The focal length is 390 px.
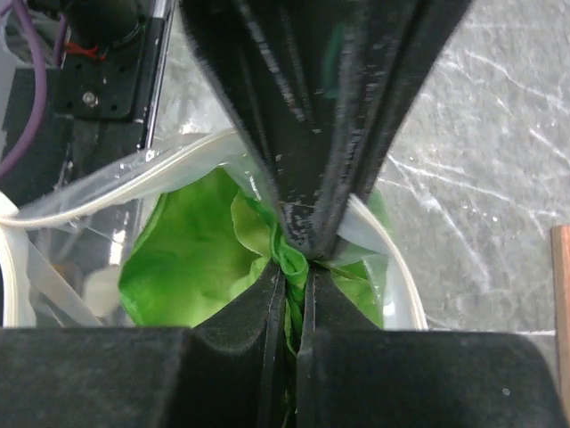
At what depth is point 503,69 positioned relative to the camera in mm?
379

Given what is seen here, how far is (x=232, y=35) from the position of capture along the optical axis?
0.342 feet

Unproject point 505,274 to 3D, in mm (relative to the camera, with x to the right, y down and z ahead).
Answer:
(197, 54, 330)

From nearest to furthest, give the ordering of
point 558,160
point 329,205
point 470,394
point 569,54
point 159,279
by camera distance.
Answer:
point 470,394 < point 329,205 < point 159,279 < point 558,160 < point 569,54

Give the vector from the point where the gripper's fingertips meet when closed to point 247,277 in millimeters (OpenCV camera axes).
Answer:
(-22, 9, 19)

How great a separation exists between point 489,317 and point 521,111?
20.8cm

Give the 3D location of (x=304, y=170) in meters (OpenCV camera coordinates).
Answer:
(0.005, -0.012, 0.104)

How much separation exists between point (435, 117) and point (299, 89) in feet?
1.031

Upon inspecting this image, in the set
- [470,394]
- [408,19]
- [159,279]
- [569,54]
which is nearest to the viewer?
[470,394]

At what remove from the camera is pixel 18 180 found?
356mm

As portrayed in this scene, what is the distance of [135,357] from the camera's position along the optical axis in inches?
1.29

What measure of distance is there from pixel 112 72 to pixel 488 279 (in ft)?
1.298

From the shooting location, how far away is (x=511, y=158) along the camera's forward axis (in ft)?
1.168

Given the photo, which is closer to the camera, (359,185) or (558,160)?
(359,185)

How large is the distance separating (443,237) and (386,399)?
33.9 cm

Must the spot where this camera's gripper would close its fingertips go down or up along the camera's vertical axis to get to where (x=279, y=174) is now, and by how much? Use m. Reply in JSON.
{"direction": "up", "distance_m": 0.029}

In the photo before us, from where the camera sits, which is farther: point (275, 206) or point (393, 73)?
point (275, 206)

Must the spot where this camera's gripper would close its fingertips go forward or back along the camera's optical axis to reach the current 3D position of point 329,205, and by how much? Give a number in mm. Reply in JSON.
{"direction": "back", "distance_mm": 49}

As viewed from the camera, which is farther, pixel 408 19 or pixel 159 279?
pixel 159 279

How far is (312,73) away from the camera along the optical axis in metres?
0.093

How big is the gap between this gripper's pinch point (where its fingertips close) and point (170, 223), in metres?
0.057

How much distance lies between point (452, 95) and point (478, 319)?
216 millimetres

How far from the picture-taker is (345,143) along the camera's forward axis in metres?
0.090

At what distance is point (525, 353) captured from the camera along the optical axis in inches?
1.21

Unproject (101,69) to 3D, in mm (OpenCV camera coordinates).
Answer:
(-173, -136, 377)

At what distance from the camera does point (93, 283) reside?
1.103 feet

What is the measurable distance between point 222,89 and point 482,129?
0.334 meters
